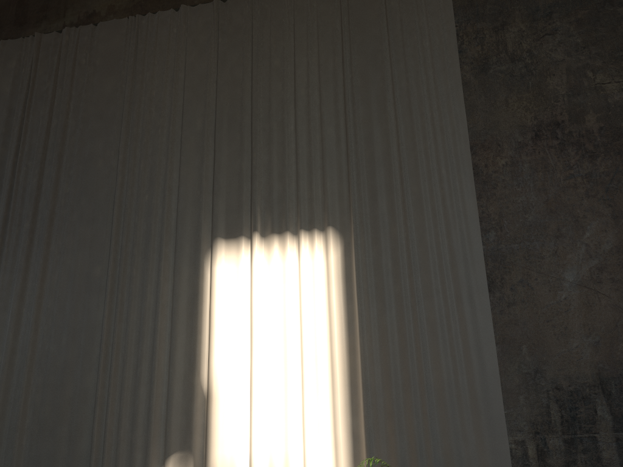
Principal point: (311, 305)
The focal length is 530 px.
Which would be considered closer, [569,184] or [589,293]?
[589,293]

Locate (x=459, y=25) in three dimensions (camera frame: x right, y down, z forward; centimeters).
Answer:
(217, -413, 788)

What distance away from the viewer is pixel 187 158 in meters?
7.93

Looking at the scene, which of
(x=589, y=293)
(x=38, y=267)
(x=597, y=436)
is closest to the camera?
(x=597, y=436)

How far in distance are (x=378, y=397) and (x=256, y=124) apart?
14.1 feet

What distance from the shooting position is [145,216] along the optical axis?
7831 millimetres

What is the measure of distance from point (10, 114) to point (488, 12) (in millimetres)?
7755

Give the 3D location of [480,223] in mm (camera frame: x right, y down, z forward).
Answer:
(2202, -1074, 6973)

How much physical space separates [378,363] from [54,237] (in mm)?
5208

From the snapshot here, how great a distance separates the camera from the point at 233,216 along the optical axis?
7524 mm

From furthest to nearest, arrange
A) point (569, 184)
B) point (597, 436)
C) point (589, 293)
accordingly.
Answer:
point (569, 184) > point (589, 293) > point (597, 436)

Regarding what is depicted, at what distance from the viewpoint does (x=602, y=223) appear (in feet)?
21.9

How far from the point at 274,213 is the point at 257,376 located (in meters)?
2.27

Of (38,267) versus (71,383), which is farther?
(38,267)

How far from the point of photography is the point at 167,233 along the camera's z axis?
25.1ft

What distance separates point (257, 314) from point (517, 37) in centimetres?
542

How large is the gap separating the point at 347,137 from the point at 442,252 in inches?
84.7

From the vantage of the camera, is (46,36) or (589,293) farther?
(46,36)

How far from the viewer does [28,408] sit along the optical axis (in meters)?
7.32

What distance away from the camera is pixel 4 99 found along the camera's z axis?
9.00 m

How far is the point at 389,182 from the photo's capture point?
721 centimetres

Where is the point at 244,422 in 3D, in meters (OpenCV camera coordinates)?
(-0.84, 1.46, 6.70)

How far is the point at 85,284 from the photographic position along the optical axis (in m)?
7.69
